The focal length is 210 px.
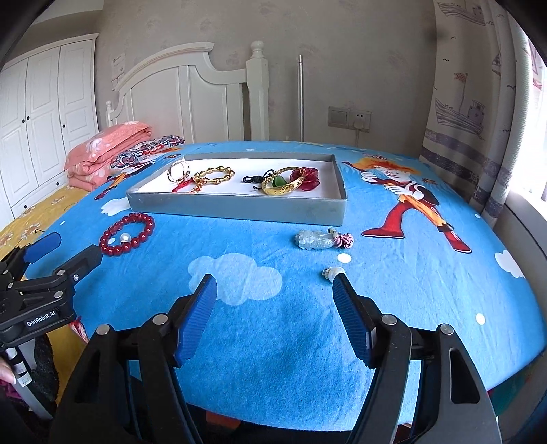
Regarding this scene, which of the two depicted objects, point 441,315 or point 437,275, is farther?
point 437,275

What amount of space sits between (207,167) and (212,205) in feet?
0.571

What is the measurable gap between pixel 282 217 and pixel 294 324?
0.122 meters

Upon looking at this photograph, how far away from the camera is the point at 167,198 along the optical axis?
0.780ft

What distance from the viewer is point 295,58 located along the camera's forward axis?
26.92 inches

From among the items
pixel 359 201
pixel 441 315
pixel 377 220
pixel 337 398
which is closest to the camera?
pixel 337 398

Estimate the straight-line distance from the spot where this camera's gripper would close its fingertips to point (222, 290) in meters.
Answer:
0.052

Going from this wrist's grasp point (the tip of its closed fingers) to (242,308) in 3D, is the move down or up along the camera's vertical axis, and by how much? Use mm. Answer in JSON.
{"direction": "down", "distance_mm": 23}

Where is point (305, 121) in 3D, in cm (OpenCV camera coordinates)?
(13.3, -45.4, 82.8)

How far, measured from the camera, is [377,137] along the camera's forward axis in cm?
74.0

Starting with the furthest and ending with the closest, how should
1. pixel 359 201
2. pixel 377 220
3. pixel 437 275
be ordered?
pixel 359 201 → pixel 377 220 → pixel 437 275

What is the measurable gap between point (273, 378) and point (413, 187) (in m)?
0.366

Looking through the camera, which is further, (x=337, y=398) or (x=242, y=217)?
(x=242, y=217)

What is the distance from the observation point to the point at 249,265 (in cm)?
18.0

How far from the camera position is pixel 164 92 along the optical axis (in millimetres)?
944

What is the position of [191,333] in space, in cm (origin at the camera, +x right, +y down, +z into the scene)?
(-3.4, 4.4, 7.5)

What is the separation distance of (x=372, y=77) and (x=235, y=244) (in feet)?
2.772

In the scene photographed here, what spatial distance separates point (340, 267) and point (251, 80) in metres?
0.888

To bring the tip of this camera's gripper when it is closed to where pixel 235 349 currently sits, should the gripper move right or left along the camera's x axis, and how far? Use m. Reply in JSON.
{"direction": "left", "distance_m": 0.026}

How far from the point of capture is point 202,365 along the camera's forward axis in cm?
10.4

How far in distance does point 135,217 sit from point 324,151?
1.390 feet

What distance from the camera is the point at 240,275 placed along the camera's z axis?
6.66 inches

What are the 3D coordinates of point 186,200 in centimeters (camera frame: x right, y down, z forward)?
(-10.5, -3.0, 23.4)

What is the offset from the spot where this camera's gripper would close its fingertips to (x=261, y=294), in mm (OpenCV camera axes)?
(-12, 15, 25)

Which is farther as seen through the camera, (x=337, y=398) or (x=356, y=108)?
(x=356, y=108)

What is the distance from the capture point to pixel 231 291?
0.156 metres

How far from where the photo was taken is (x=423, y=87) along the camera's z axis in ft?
1.766
